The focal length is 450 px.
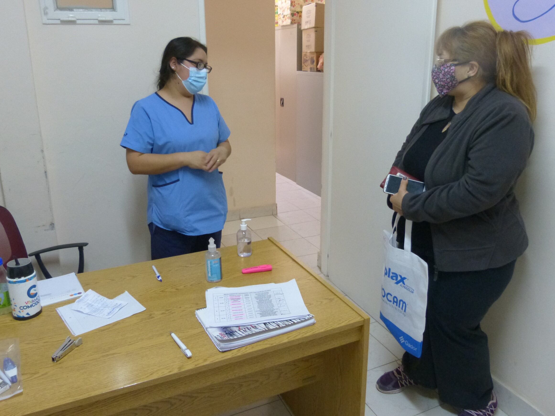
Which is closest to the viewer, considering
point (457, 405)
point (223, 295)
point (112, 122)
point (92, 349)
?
point (92, 349)

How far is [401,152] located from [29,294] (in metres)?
1.52

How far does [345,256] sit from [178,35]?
1.69 meters

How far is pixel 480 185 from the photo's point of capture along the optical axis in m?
1.53

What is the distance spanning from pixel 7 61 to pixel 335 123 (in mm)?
1827

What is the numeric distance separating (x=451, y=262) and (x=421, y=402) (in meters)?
0.77

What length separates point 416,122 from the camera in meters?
1.93

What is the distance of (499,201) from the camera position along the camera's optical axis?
63.9 inches

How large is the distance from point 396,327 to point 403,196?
1.87 ft

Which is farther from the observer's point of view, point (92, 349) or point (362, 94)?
point (362, 94)

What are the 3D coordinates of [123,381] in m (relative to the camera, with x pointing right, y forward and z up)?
(-0.39, 1.15, -0.44)

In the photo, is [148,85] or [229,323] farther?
[148,85]

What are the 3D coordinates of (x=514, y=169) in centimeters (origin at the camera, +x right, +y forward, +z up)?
(80, 152, 13)

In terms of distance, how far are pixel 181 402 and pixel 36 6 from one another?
1898mm

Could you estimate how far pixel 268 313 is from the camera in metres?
1.43

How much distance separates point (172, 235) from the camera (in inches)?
82.4

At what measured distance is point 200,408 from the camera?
1595mm

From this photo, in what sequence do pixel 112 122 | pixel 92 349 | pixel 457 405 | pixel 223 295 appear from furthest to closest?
pixel 112 122 > pixel 457 405 > pixel 223 295 > pixel 92 349

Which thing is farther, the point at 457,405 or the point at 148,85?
the point at 148,85

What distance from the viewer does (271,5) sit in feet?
13.3

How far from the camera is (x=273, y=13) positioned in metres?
4.08

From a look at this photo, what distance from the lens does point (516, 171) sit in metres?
1.54

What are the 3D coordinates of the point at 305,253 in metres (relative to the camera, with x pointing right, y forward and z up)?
(0.23, 3.71, -0.38)
